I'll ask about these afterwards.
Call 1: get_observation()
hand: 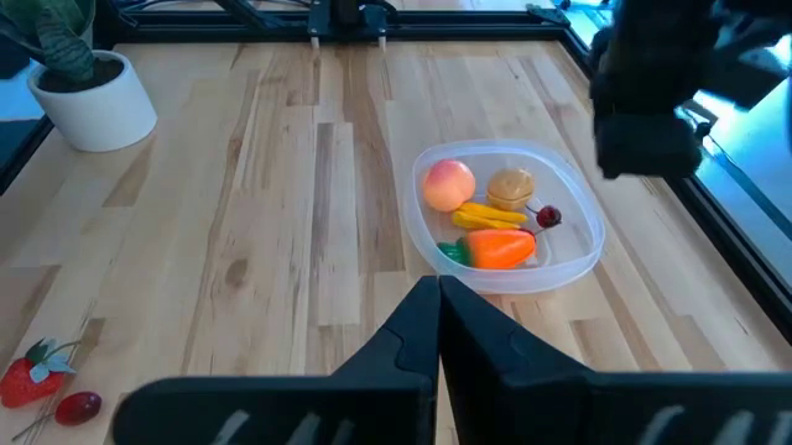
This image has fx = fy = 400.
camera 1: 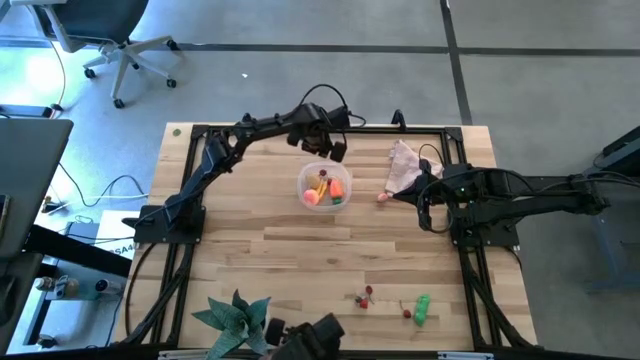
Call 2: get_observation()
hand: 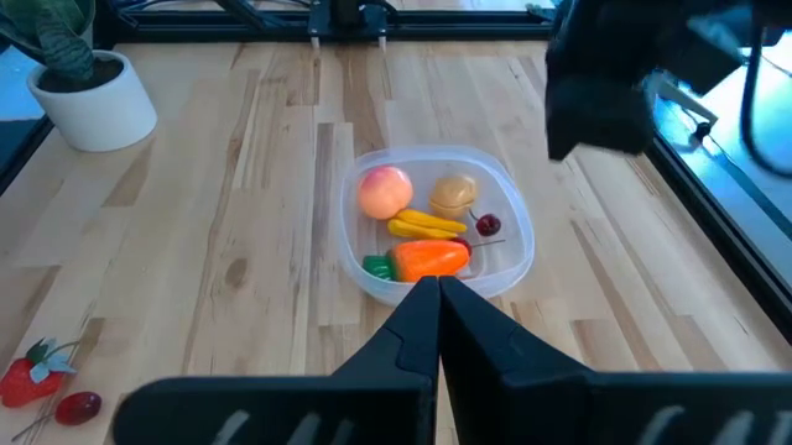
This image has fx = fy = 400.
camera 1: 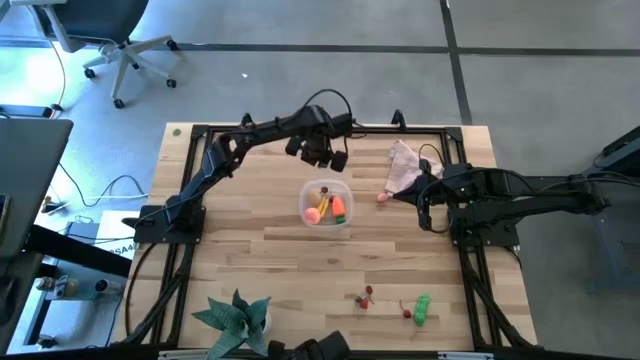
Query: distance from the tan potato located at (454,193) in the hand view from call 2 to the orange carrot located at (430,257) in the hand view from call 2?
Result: Approximately 3.3 in
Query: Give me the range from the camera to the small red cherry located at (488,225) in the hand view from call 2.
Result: Approximately 15.2 in
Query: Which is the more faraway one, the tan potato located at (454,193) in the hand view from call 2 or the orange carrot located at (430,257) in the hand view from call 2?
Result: The tan potato
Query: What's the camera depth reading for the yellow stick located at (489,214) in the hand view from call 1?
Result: Approximately 15.6 in
